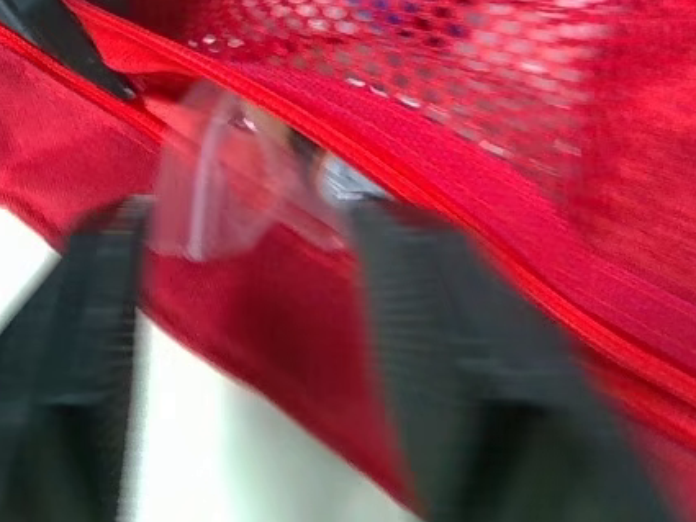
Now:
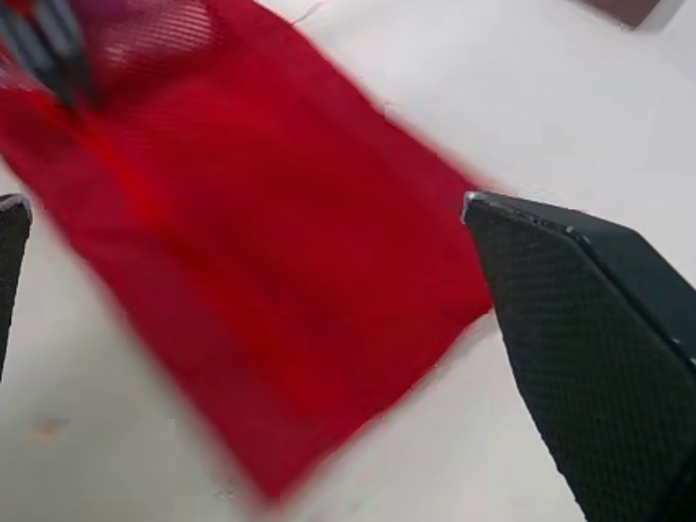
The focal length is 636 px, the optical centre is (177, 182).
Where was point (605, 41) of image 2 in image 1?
out of view
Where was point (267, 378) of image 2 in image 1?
out of view
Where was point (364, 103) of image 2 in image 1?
out of view
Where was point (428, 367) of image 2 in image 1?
out of view
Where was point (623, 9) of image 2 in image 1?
out of view
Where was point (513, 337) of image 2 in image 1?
on the gripper
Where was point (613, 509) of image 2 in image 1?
on the gripper
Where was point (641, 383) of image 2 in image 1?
on the gripper
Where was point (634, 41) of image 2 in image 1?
out of view
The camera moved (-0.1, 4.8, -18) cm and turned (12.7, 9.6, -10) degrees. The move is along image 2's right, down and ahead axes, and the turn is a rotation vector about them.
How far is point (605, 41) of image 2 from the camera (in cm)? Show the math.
In image 1: out of view, so can't triangulate
Depth by eye ~ 43.5 cm
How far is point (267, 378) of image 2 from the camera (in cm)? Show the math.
In image 1: out of view, so can't triangulate
Depth by eye ~ 24.8 cm
